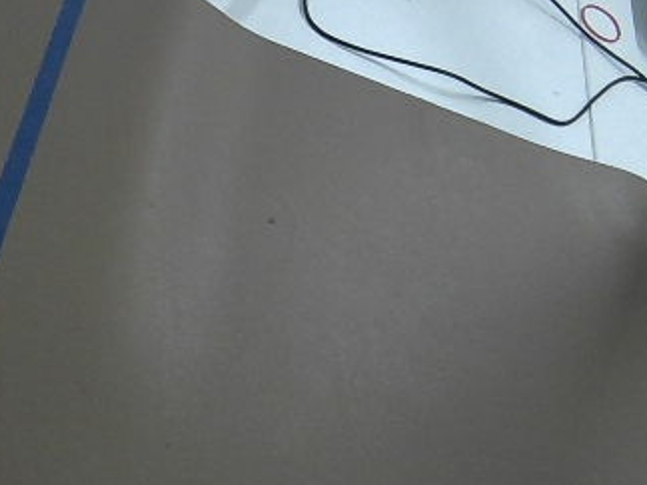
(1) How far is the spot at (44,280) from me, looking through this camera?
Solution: I'd say 0.373 metres.
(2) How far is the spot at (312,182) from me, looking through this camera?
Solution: I'd say 0.464 metres.
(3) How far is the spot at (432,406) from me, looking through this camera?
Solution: I'd say 0.427 metres.
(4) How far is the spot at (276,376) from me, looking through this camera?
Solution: I'd say 0.399 metres.
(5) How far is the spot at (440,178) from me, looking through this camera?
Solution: I'd say 0.505 metres.
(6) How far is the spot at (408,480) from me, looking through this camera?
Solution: I'd say 0.402 metres.
